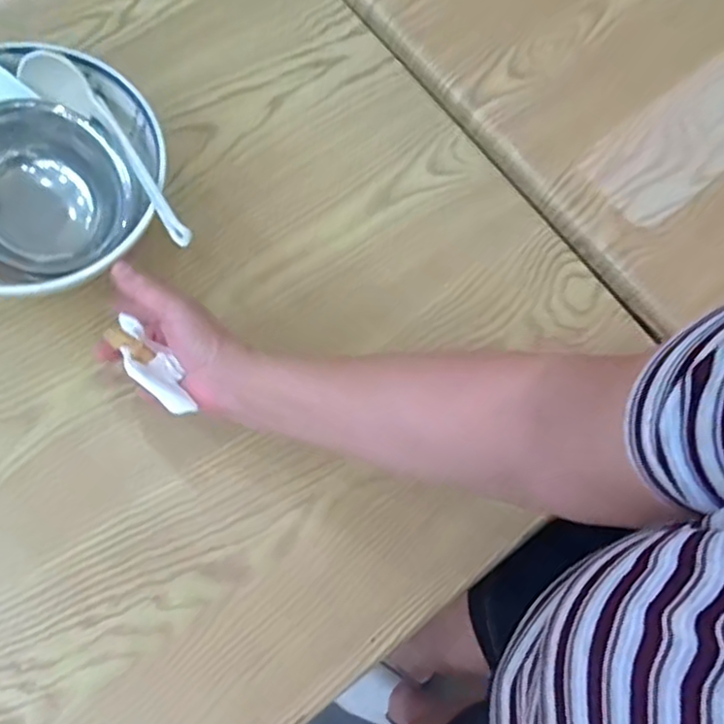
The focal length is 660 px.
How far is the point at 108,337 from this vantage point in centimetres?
44.4

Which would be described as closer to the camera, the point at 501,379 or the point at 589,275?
the point at 501,379

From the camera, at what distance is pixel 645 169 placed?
2.293 ft

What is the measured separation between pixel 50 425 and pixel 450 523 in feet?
1.092

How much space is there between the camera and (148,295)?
17.61 inches

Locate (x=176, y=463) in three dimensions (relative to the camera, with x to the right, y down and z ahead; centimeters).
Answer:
(-15.2, 8.4, 51.5)

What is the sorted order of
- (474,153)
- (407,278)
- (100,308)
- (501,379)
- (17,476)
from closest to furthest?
(501,379)
(17,476)
(100,308)
(407,278)
(474,153)

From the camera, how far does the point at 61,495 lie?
0.485 metres

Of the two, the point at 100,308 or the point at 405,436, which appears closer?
the point at 405,436

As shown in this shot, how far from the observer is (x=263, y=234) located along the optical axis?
0.621 meters

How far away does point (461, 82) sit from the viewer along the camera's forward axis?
2.323 feet

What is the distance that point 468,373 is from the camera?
15.03 inches

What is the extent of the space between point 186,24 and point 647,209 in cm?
47.7

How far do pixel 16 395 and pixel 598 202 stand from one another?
1.801 feet

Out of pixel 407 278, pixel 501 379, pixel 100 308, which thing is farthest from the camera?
pixel 407 278

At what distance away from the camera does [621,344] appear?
64.2 centimetres

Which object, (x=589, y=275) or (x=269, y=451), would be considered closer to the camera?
(x=269, y=451)

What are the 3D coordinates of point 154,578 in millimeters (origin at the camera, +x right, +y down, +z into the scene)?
(-161, 169, 478)

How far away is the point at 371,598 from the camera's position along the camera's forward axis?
0.512 meters

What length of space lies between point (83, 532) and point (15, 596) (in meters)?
0.069

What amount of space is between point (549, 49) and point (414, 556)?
20.28 inches

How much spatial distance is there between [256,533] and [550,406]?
0.852 ft

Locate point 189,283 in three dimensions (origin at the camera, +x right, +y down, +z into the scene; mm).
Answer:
(-154, -65, 577)
